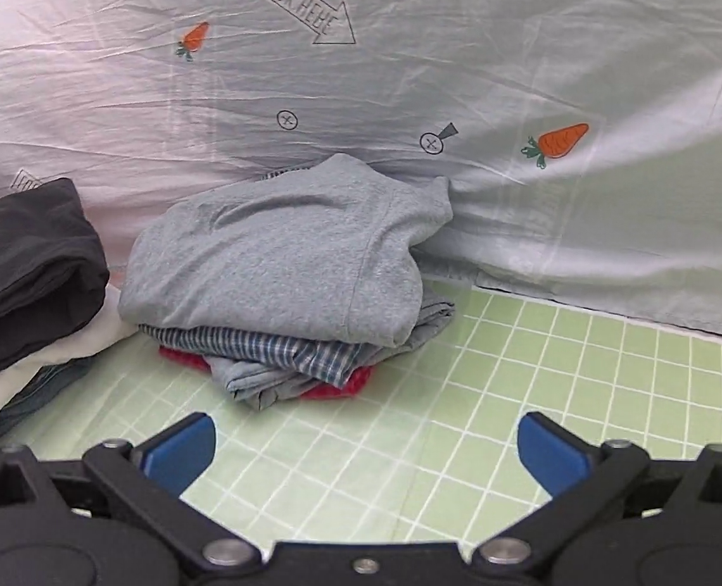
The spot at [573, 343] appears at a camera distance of 0.433 meters.
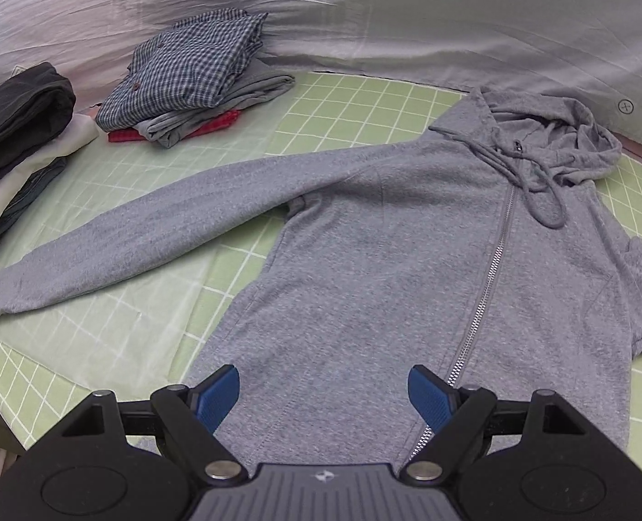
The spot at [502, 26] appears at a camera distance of 0.362 meters.
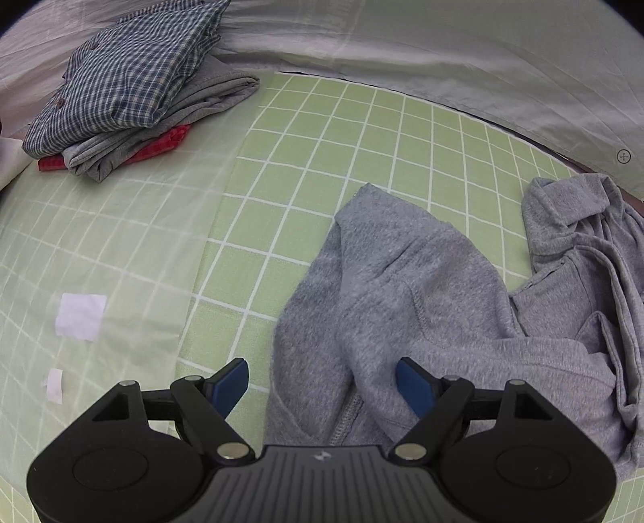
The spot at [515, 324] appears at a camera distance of 0.198 meters.
